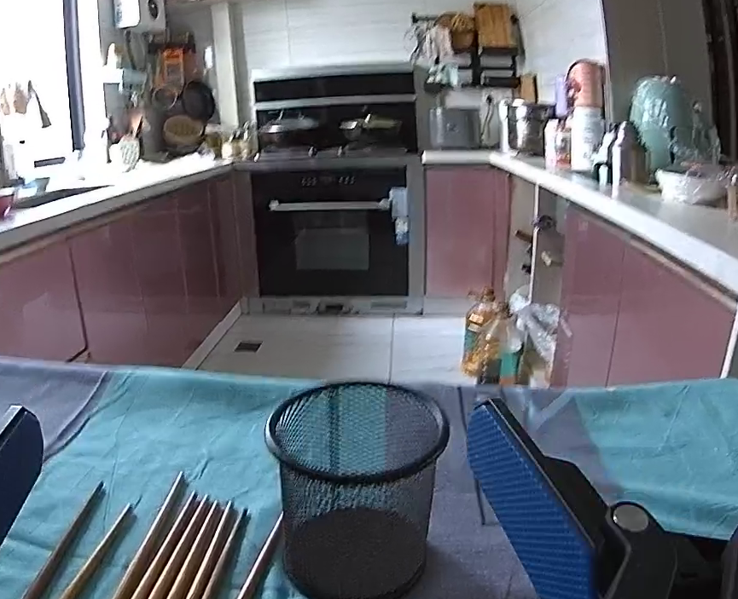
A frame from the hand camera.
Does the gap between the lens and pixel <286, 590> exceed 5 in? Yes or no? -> Yes.
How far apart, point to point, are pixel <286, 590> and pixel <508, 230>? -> 216 cm.
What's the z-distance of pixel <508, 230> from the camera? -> 226 cm.
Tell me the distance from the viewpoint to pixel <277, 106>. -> 259 cm.
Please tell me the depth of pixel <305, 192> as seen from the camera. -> 236 cm.
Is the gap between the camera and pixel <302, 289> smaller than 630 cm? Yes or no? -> Yes.
